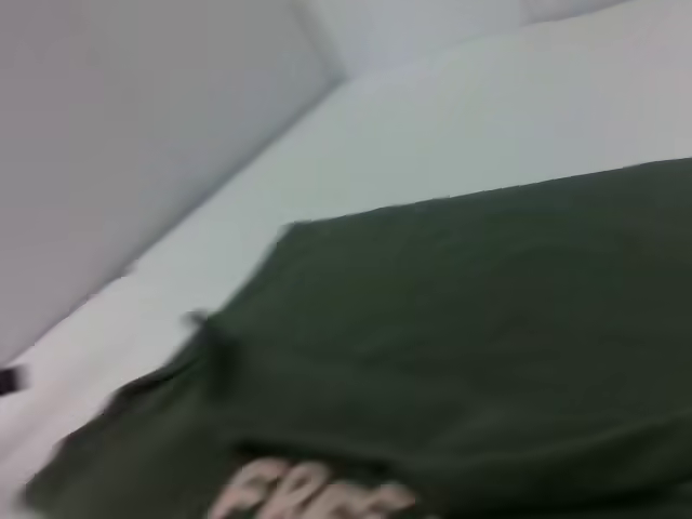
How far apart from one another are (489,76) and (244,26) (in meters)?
0.447

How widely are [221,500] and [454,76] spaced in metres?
0.711

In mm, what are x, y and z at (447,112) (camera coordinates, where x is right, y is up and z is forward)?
(120, 188, 828)

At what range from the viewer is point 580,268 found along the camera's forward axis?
0.443 m

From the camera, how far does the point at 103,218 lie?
905 mm

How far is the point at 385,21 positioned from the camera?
1.100m

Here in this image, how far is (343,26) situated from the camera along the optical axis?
115.6 cm

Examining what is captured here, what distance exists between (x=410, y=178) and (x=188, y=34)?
0.512 metres

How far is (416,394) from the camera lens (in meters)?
0.414

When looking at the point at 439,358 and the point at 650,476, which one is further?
the point at 439,358

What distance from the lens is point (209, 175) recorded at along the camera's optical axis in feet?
3.395

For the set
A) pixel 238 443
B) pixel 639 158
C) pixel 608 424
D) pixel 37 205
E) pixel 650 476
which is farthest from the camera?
pixel 37 205

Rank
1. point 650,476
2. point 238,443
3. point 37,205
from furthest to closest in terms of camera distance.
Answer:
point 37,205, point 238,443, point 650,476

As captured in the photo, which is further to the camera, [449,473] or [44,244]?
[44,244]

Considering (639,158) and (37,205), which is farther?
(37,205)

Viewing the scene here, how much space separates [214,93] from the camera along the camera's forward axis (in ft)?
3.436

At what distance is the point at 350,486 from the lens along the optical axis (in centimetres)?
37.3

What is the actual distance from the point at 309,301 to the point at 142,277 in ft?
1.170

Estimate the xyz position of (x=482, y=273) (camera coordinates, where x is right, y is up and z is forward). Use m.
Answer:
(0.098, -0.008, 0.493)

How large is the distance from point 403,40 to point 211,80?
32.8 cm

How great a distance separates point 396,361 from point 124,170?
626 millimetres

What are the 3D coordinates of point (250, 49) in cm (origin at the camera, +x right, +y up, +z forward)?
(-17.0, 35.5, 109.9)

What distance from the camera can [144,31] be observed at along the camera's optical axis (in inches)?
37.80
